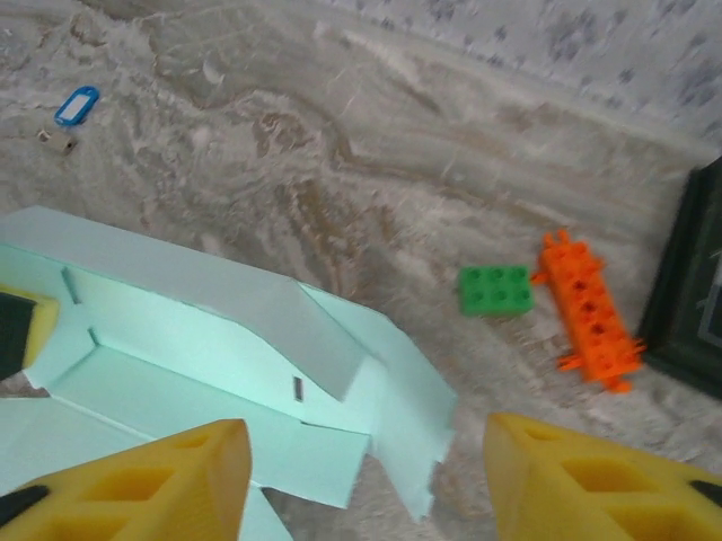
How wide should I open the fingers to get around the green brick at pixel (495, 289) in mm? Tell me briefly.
About 35mm.

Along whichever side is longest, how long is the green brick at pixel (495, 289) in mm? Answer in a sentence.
It's 51mm long.

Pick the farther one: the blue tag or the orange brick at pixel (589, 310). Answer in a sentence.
I think the blue tag.

